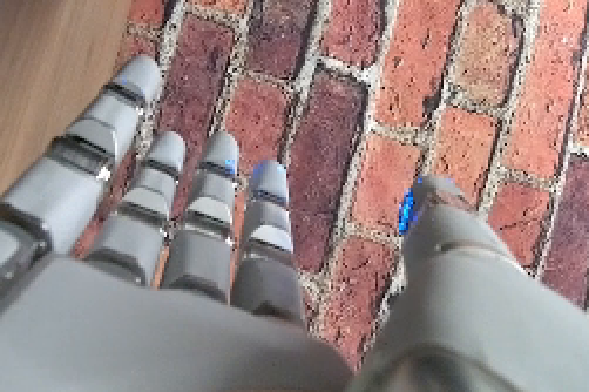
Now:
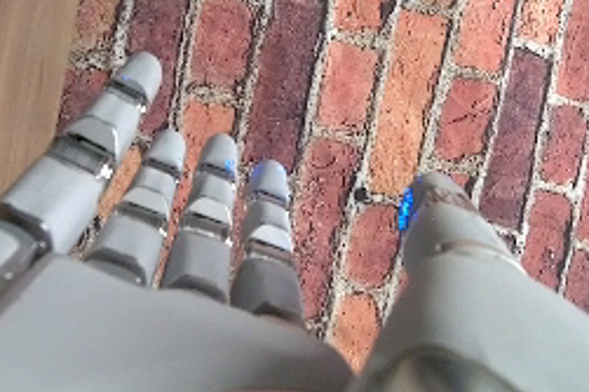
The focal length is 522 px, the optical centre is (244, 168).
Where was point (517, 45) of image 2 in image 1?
[573, 151]
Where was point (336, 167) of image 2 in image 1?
[369, 269]
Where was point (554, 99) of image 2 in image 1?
out of view
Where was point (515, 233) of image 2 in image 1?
hidden
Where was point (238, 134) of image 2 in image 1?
hidden
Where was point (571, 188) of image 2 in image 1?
out of view
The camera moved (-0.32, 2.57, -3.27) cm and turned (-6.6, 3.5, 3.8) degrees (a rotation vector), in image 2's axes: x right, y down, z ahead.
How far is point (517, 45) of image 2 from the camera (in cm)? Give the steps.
In image 1: (573, 151)
Lens distortion: small, but non-square pixels can throw off triangulation
Depth by eye ≈ 58.1 cm
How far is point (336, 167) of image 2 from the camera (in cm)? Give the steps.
In image 1: (369, 269)
Lens distortion: small, but non-square pixels can throw off triangulation
Depth by eye ≈ 57.4 cm
